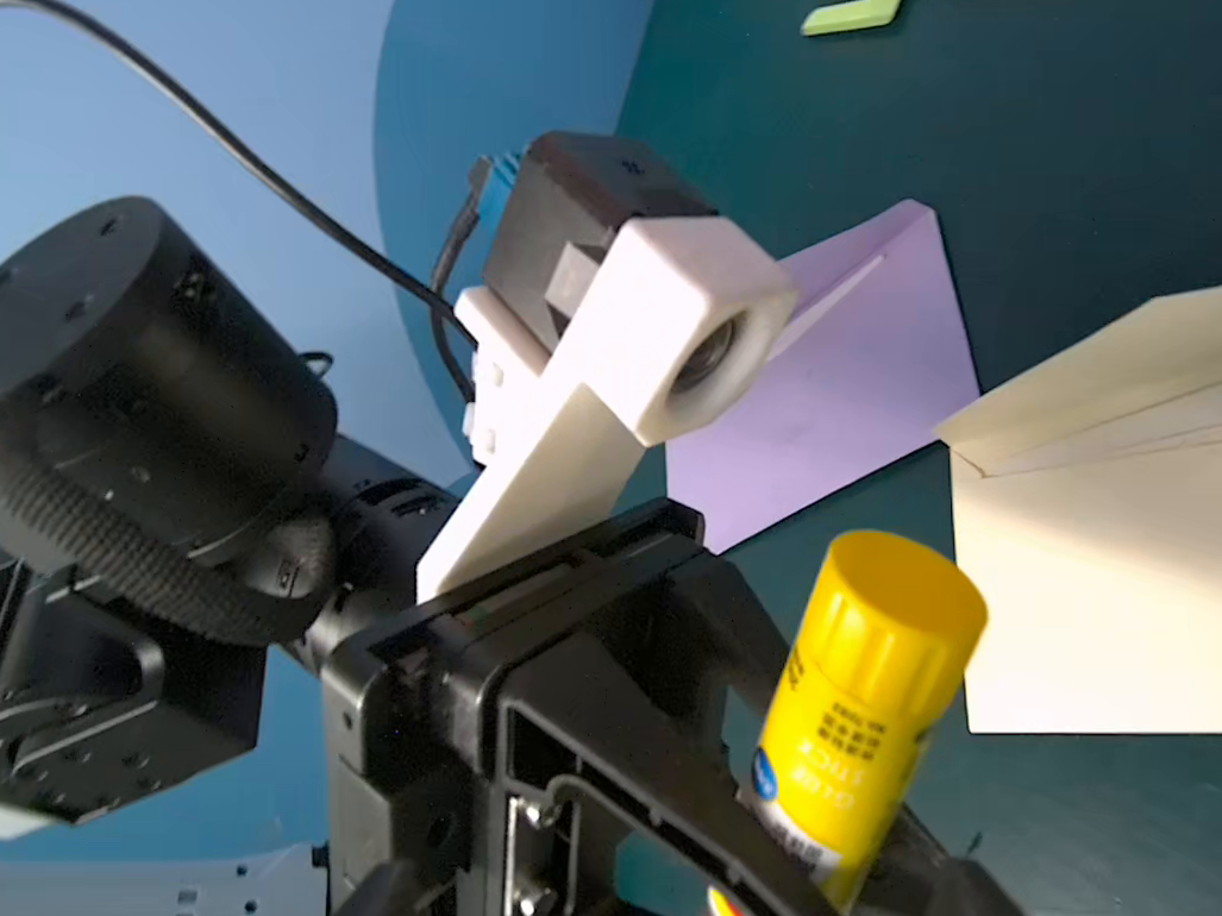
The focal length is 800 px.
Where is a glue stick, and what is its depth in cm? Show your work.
Position in the image: (897, 613)
Edges: (798, 858), (922, 547)
Apparent size = sqrt((922 - 798)^2 + (858 - 547)^2) = 335 px
Real size ≈ 4.9 cm
Depth = focal length * real size / apparent size = 800 * 4.9 / 335 = 11.7 cm
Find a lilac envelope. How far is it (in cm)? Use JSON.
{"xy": [850, 400], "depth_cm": 40.4}
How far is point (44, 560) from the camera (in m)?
0.163
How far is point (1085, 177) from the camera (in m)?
0.331
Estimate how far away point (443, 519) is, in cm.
18.4
